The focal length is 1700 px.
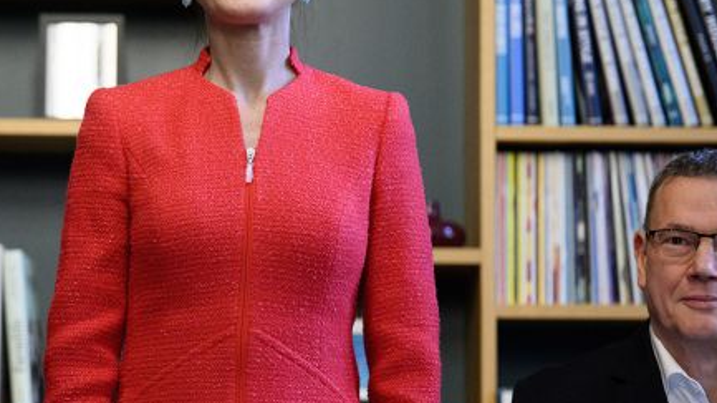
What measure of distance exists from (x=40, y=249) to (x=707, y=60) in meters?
1.31

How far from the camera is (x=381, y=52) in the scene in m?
3.40

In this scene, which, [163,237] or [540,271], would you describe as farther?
[540,271]

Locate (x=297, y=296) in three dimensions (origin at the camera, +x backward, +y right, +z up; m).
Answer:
(-1.77, -0.06, -0.10)

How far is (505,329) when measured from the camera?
3397mm

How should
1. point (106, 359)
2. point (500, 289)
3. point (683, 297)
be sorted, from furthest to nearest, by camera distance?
point (500, 289)
point (683, 297)
point (106, 359)

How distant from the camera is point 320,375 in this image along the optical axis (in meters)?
1.77

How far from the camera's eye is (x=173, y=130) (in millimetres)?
1827

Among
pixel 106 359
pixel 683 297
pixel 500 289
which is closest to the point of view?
pixel 106 359

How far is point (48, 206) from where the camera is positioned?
10.8 feet

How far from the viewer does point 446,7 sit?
11.2ft

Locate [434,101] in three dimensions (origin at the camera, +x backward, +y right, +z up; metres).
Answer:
(-3.39, 0.15, 0.20)

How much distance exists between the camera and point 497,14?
3216mm

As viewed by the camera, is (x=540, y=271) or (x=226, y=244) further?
(x=540, y=271)

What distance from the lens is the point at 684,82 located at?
10.7 feet

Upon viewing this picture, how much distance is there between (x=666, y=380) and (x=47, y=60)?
4.96 feet

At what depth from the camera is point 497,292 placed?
319cm

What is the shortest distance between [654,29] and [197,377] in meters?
1.75

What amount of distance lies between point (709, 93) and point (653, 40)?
0.48 feet

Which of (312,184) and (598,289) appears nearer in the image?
(312,184)

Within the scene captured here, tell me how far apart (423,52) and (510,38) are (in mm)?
235

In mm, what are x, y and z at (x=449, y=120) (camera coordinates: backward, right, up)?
(-3384, 178, 160)

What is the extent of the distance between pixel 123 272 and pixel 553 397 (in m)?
0.57
